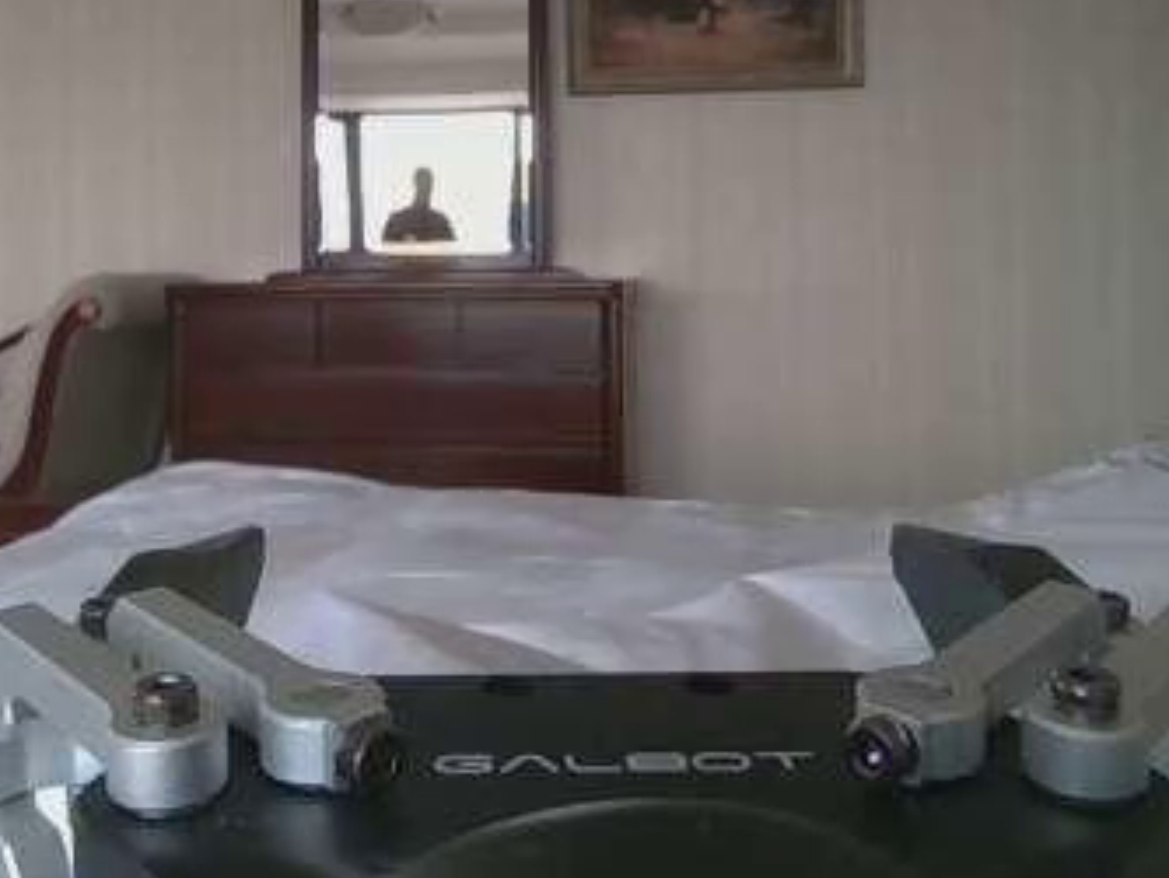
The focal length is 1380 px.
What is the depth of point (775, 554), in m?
1.47
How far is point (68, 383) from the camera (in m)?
3.31
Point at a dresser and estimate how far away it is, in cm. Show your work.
Position in the image: (449, 379)
Edges: (173, 383), (628, 383)
Apparent span = 628 - 173 = 455 px
Real span ≈ 115.6 cm
Depth = focal length * real span / apparent span = 1380 * 115.6 / 455 = 350.6 cm
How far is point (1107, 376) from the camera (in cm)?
360.8
